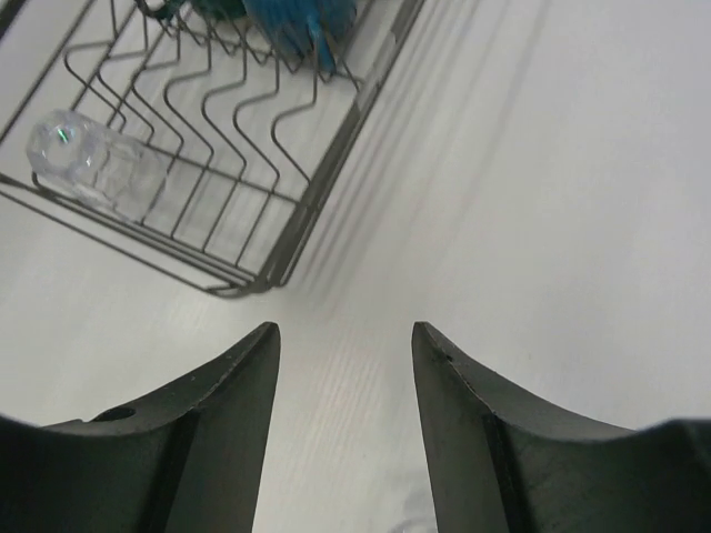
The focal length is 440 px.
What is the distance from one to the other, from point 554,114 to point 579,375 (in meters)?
0.194

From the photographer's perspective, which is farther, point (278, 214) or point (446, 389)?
point (278, 214)

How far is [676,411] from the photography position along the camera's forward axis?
0.274 m

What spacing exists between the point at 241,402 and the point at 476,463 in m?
0.051

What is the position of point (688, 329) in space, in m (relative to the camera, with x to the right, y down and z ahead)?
(0.219, 0.039, 0.284)

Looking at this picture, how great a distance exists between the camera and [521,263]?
12.16 inches

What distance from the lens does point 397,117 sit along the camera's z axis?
13.72 inches

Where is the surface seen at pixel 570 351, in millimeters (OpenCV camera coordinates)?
(145, 55, 291)

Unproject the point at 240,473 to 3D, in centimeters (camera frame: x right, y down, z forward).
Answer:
(-2.5, 4.5, 9.5)

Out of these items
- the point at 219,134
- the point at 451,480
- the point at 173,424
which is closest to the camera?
the point at 173,424

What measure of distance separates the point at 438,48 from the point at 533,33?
3.01 inches

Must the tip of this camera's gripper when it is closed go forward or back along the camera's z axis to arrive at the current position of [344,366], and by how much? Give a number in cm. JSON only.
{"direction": "forward", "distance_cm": 16.1}

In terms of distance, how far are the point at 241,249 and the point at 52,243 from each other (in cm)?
17.2

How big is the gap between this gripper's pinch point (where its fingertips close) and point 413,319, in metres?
0.169

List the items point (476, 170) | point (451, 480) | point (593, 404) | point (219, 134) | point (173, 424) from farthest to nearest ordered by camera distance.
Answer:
point (219, 134) > point (476, 170) > point (593, 404) > point (451, 480) > point (173, 424)

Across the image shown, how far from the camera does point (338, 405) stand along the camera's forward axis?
30.5cm

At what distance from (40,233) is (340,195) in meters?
0.265

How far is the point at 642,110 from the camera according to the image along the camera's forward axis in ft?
1.053

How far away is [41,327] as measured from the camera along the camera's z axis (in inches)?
13.89

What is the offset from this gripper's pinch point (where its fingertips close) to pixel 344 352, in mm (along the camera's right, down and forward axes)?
(-4, 39, 164)

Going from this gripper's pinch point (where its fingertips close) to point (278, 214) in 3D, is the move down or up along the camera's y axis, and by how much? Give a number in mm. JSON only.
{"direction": "up", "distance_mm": 64}

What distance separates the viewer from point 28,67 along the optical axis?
0.418 metres

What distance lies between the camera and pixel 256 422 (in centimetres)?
11.0

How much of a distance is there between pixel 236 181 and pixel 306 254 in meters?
0.087

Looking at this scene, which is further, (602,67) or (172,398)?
(602,67)

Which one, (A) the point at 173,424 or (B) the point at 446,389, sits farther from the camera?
(B) the point at 446,389

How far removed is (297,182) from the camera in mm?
348
